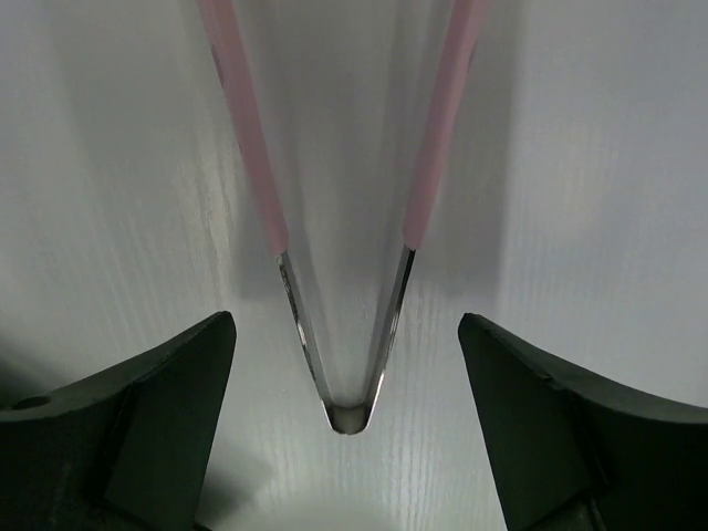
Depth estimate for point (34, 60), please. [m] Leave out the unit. 0.126
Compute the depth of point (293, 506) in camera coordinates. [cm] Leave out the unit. 20.9
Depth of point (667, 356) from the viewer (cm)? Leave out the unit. 17.2
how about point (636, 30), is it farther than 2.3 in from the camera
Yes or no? Yes
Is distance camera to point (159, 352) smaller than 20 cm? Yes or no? Yes
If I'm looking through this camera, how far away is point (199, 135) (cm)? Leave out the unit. 13.5
